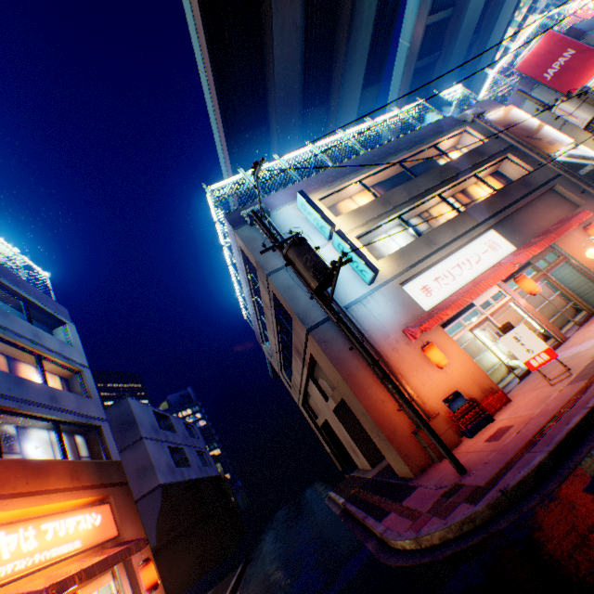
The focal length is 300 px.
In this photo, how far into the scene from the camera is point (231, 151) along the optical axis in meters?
26.6

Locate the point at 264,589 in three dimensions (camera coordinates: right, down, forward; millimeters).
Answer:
(-1118, 9936, 10078)

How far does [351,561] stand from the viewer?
7391 mm

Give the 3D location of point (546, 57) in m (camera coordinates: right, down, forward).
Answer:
(16.27, -15.66, 19.39)

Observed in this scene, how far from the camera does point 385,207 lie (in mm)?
14539

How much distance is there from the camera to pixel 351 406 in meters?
11.3

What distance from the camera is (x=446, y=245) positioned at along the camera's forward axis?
13.4m

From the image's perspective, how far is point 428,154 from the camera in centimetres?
1784

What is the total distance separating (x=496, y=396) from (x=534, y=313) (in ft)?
15.7

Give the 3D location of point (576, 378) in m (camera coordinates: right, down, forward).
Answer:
(6.99, 2.03, 7.41)

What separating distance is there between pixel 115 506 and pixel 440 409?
12424 mm

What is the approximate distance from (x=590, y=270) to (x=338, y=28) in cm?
2462

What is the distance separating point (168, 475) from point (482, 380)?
62.1 feet

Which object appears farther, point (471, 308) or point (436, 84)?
point (436, 84)

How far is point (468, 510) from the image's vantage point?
5406 mm

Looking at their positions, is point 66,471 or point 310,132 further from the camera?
point 310,132

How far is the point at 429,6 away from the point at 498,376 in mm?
31366

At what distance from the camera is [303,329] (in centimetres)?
1178

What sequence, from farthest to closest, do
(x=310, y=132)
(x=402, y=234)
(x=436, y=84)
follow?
(x=436, y=84), (x=310, y=132), (x=402, y=234)

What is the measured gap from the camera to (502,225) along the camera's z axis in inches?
570

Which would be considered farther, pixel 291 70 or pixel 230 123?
pixel 230 123

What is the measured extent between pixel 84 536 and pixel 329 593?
7669 millimetres

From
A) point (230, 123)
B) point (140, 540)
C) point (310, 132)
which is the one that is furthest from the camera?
point (310, 132)
